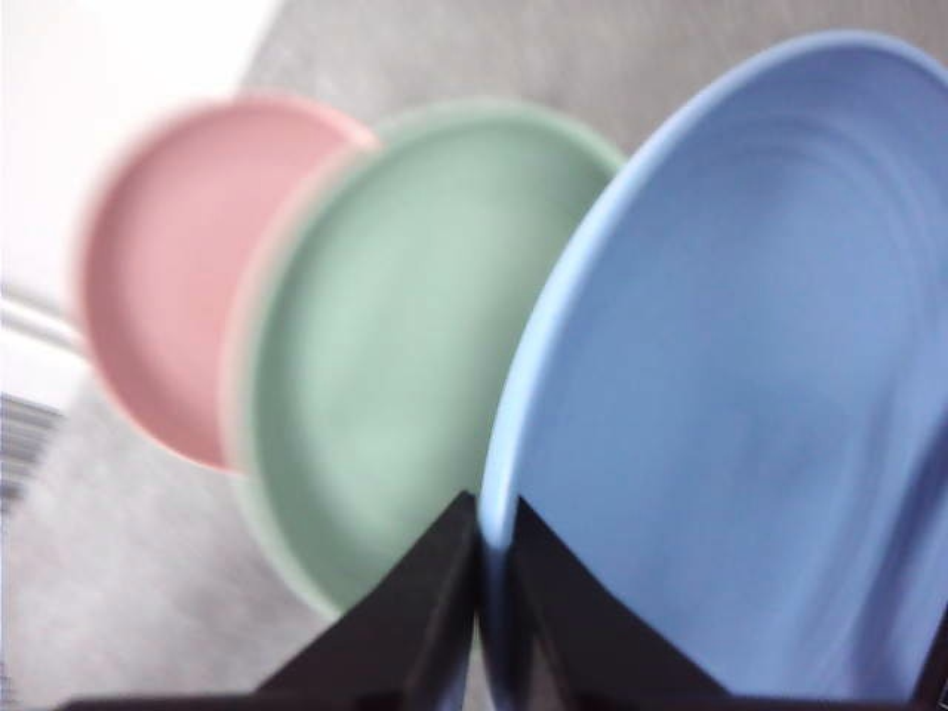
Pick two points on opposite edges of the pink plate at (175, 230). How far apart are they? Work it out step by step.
Real span: about 17.0 cm
Edges: (124, 409), (272, 96)
Apparent span = sqrt((272 - 124)^2 + (409 - 96)^2) = 346 px
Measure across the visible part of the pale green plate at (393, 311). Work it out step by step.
Real span: about 16.8 cm
Edges: (287, 579), (495, 102)
Apparent span = sqrt((495 - 287)^2 + (579 - 102)^2) = 520 px
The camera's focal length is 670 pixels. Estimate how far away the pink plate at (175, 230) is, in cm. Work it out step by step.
Depth = focal length * real span / apparent span = 670 * 17.0 / 346 = 32.9 cm
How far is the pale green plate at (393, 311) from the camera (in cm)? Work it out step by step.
Depth = focal length * real span / apparent span = 670 * 16.8 / 520 = 21.6 cm
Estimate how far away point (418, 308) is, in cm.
23.4
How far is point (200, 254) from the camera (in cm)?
34.9
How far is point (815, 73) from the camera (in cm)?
13.6
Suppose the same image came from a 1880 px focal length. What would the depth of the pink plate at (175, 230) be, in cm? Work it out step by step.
Depth = focal length * real span / apparent span = 1880 * 17.0 / 346 = 92.4 cm
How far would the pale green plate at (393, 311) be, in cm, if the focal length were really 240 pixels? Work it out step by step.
Depth = focal length * real span / apparent span = 240 * 16.8 / 520 = 7.8 cm
